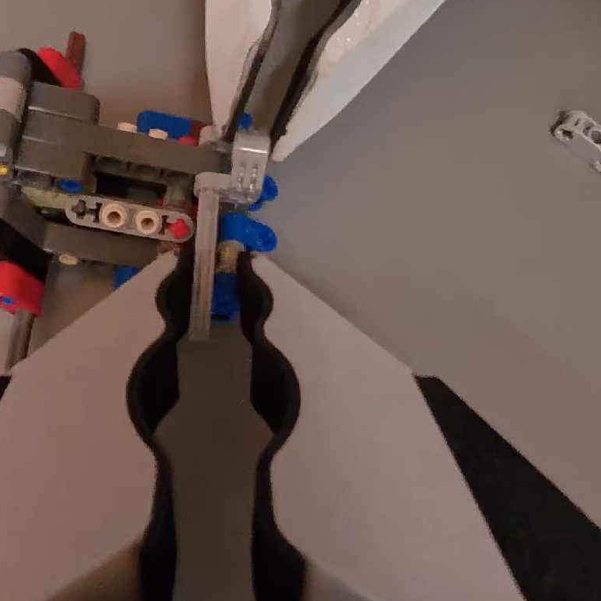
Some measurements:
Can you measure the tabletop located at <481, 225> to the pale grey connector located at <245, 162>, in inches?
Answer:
4 inches
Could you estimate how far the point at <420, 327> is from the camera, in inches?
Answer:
8 inches
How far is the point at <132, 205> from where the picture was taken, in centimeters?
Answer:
14 centimeters
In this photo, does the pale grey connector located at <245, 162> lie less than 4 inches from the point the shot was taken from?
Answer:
no
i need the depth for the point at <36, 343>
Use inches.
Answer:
6 inches
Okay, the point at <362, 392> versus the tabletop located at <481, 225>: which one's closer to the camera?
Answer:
the point at <362, 392>
